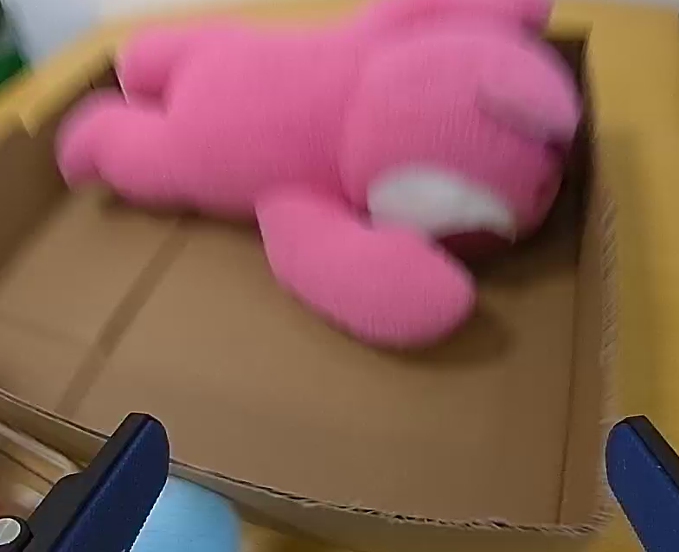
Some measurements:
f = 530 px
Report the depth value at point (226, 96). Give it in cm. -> 32.4 centimetres
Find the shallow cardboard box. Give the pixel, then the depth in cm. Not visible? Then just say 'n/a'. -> (309, 394), 26.7 centimetres
